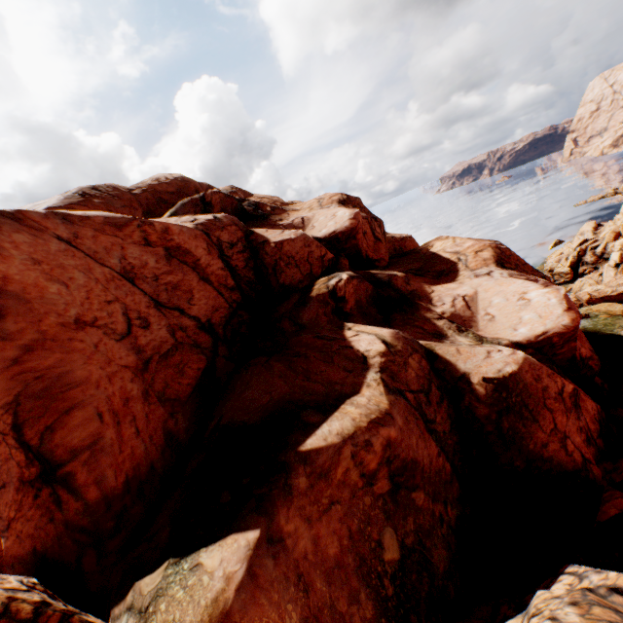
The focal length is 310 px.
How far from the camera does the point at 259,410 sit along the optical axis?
11820 mm

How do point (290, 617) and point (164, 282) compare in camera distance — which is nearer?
point (290, 617)

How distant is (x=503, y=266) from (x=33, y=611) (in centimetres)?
2719

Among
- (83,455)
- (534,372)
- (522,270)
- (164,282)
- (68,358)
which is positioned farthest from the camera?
(522,270)

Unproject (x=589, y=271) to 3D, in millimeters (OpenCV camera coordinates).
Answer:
(36942, -5370, 41406)

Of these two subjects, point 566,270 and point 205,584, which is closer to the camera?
point 205,584

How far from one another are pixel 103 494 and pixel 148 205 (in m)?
26.2

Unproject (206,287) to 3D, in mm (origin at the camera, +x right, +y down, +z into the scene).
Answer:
(-6378, -1453, 18984)

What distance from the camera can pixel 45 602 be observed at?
21.1 ft

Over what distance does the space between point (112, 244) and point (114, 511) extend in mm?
12057

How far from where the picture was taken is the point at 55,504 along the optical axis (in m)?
8.68

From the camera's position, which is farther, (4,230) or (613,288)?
(613,288)

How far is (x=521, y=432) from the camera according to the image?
1366cm

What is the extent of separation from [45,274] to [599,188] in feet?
368

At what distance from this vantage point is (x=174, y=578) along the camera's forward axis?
241 inches

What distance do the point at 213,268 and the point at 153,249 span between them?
3637 millimetres

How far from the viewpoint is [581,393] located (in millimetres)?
16500

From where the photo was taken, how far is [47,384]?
9445mm

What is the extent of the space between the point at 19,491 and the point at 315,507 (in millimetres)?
8689

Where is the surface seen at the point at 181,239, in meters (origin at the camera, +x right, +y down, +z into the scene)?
(-7.56, -4.16, 18.11)

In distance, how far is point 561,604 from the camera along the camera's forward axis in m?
4.77

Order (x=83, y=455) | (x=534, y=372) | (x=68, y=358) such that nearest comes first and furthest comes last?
(x=83, y=455), (x=68, y=358), (x=534, y=372)

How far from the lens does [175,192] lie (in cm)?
3062
